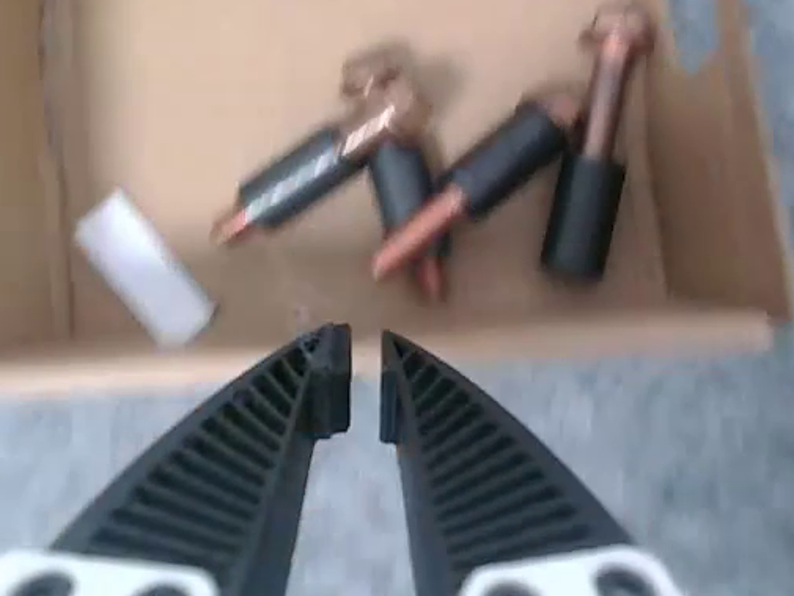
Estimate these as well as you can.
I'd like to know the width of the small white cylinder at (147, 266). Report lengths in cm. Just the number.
2.2
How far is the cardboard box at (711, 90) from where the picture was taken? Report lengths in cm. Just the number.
17.2
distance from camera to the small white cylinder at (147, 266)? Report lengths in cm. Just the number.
21.9
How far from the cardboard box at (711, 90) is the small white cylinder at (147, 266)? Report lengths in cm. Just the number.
16.7
